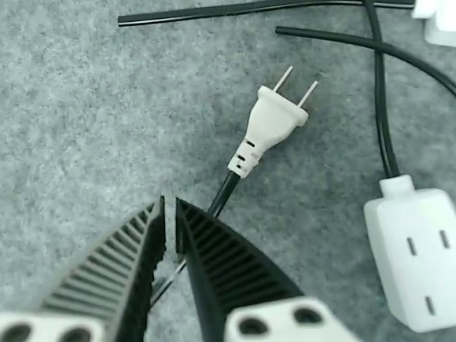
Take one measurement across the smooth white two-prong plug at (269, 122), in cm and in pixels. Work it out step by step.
Real span ≈ 1.9 cm
Edge pixels: (250, 115), (290, 131)
Apparent span = √((290 - 250)² + (131 - 115)²) = 43 px
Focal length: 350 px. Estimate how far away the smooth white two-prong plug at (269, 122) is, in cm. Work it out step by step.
Depth = focal length × real span / apparent span = 350 × 1.9 / 43 = 15.5 cm
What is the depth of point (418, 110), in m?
0.155
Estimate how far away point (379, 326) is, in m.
0.150
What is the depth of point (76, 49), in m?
0.183
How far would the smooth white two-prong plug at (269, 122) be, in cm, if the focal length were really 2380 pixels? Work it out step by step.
Depth = focal length × real span / apparent span = 2380 × 1.9 / 43 = 105.2 cm
